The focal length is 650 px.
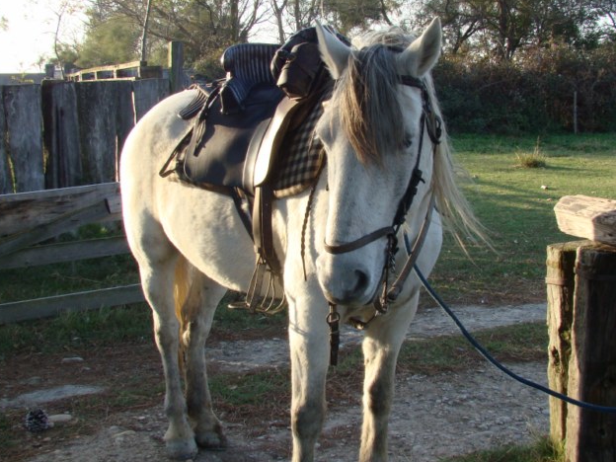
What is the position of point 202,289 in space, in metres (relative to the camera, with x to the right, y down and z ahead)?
(-0.69, 0.39, 4.31)

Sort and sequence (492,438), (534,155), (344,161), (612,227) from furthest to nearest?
(534,155) → (492,438) → (612,227) → (344,161)

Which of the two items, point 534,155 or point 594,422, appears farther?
point 534,155

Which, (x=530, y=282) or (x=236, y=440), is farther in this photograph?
(x=530, y=282)

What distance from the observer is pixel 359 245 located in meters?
2.20

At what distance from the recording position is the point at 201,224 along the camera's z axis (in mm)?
3560

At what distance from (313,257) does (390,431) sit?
171 centimetres

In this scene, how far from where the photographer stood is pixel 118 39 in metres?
36.0

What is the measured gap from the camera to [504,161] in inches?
669

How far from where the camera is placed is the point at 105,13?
34.2 meters

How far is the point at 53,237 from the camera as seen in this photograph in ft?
21.9

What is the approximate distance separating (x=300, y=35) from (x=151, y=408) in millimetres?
2638

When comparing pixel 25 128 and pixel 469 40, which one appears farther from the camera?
pixel 469 40

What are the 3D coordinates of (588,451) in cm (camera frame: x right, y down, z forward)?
(133, 105, 305)

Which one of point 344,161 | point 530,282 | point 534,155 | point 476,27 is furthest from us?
point 476,27

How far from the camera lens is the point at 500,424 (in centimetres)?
394

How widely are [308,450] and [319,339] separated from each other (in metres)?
0.56

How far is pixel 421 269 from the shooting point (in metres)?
3.05

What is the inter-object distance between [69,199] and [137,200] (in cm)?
252

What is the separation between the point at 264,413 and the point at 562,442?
1.84 m

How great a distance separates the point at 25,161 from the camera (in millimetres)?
7065

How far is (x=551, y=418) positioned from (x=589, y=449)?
308 millimetres

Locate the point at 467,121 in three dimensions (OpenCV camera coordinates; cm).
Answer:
(609, -417, 2438)
